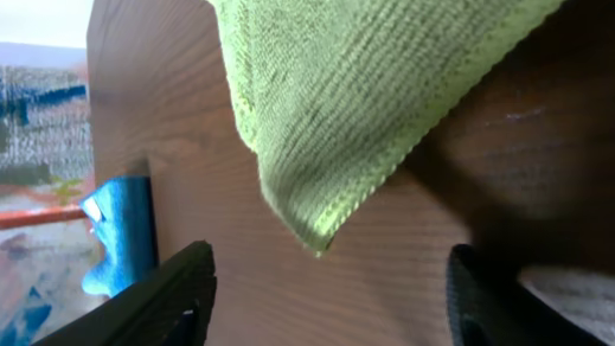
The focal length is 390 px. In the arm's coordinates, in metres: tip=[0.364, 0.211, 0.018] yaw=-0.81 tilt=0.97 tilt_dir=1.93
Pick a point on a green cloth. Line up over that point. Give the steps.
Green cloth: pixel (375, 10)
Going straight down, the gripper lands at: (407, 245)
Gap right in the image ≈ 0.018 m, after correcting for the viewing angle (in raw pixels, the point is left of the landing spot)
Gap up in the image ≈ 0.059 m
Image right, in the arm's axes = (cos(yaw), sin(yaw)) = (cos(-0.81), sin(-0.81)) = (0.689, -0.724)
Image up, in the arm's axes = (-sin(yaw), cos(yaw)) = (0.724, 0.689)
Move = gap right × image right + gap up × image up = 0.018 × (0.689, -0.724) + 0.059 × (0.724, 0.689) = (0.055, 0.028) m
Target = tip + move = (0.364, 0.211) + (0.055, 0.028) = (0.419, 0.239) m
Distance to move = √(0.055² + 0.028²) = 0.062 m
Lined up to begin with (within 0.02 m)? 0.062 ≥ 0.02, so no
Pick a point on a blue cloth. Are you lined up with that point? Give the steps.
Blue cloth: pixel (116, 205)
Going straight down, the gripper lands at: (407, 245)
Gap right in the image ≈ -0.329 m
Gap up in the image ≈ -0.063 m, after correcting for the viewing angle (in raw pixels, the point is above the landing spot)
Image right, in the arm's axes = (cos(yaw), sin(yaw)) = (cos(-0.81), sin(-0.81)) = (0.689, -0.724)
Image up, in the arm's axes = (-sin(yaw), cos(yaw)) = (0.724, 0.689)
Move = gap right × image right + gap up × image up = -0.329 × (0.689, -0.724) + (-0.063) × (0.724, 0.689) = (-0.272, 0.195) m
Target = tip + move = (0.364, 0.211) + (-0.272, 0.195) = (0.092, 0.406) m
Distance to move = √((-0.272)² + 0.195²) = 0.335 m
Lined up (within 0.02 m)? 0.335 ≥ 0.02, so no
